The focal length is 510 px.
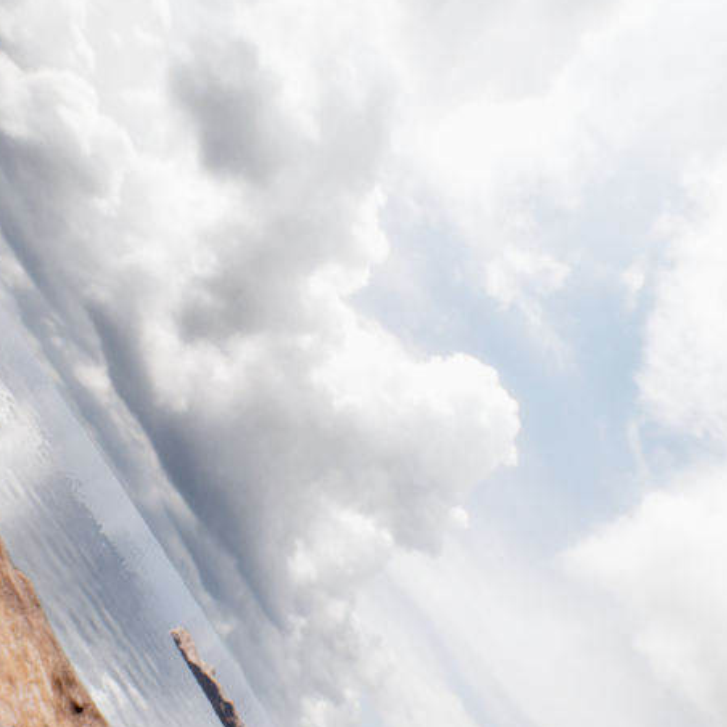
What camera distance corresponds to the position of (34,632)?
112ft

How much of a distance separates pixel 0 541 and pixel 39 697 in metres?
10.7

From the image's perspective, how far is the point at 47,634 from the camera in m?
37.9

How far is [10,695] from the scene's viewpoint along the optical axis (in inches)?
1024

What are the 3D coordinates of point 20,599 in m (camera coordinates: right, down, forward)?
(-24.01, 16.31, 33.61)

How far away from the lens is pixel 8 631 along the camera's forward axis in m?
29.7

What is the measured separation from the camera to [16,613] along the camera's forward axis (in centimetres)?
3205

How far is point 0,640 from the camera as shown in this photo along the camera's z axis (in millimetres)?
27828

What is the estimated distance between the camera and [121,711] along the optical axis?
74.6m

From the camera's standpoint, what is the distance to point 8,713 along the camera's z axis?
25.0 meters

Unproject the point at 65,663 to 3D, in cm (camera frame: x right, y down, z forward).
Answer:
(-2427, 2410, 3932)

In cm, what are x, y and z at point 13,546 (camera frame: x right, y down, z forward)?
(-5264, 2722, 7227)

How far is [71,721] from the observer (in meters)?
36.7

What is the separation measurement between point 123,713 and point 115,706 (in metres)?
2.75
